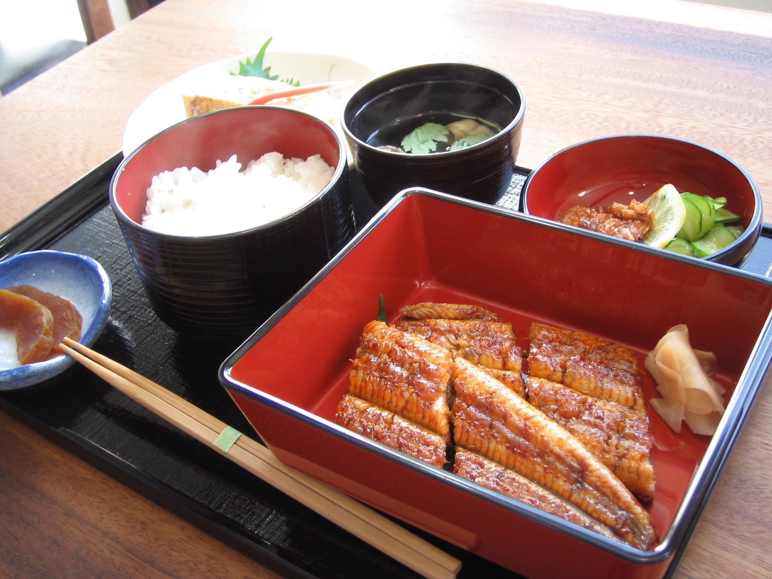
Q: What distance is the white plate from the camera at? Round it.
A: About 69 cm
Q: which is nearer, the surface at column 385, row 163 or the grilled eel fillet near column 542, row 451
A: The grilled eel fillet near column 542, row 451
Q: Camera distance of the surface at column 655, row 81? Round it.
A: About 64 cm
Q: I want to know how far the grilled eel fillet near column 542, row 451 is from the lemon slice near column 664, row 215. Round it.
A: About 17 cm
